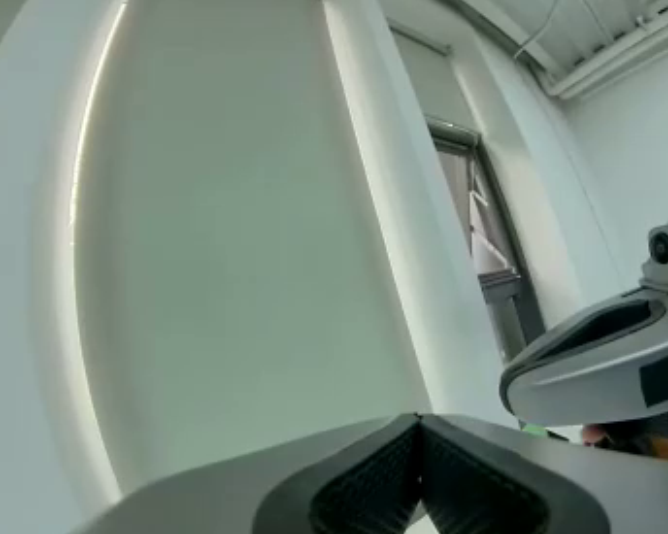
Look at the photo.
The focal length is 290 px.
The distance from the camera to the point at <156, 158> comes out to 0.64 m.
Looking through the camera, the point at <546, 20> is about 1.29 m away.
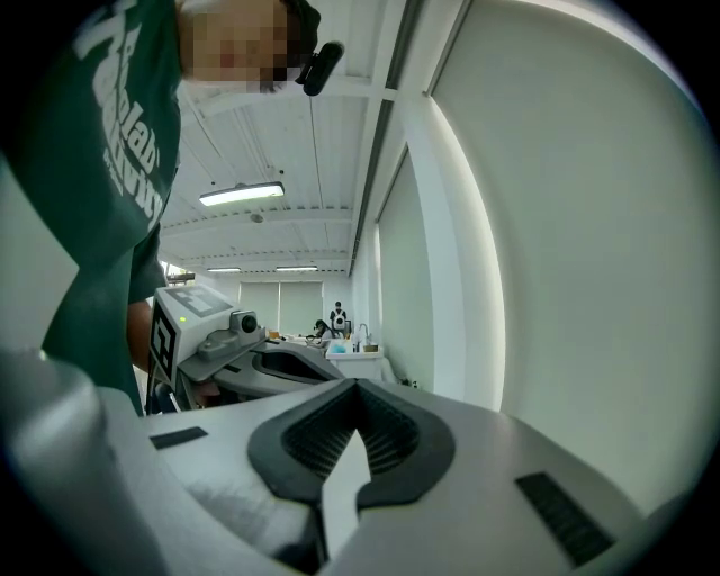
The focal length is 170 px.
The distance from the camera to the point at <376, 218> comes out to 2.15 m.
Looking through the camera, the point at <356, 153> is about 1.56 m away.
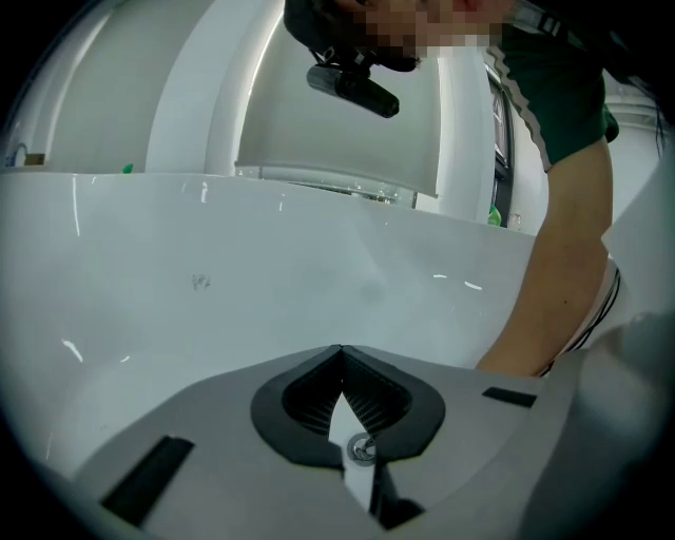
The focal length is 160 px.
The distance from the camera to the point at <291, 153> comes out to 0.42 m.
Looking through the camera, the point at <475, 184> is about 0.43 m away.
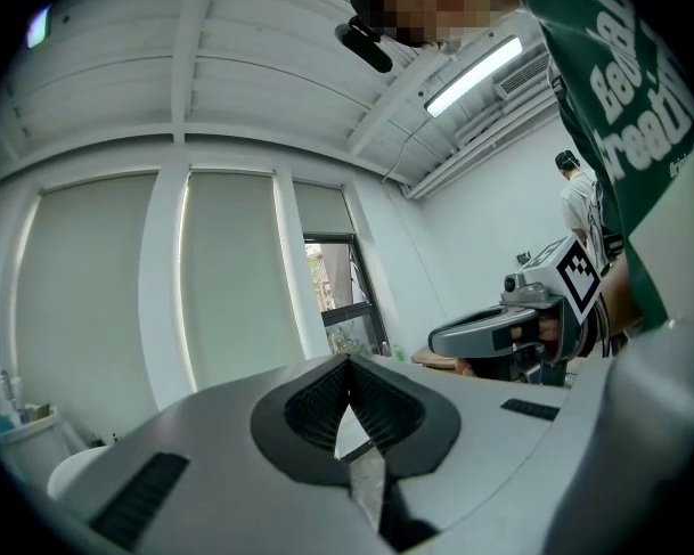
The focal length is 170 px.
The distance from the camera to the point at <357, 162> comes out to 1.69 m.
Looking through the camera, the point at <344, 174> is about 1.72 m away.
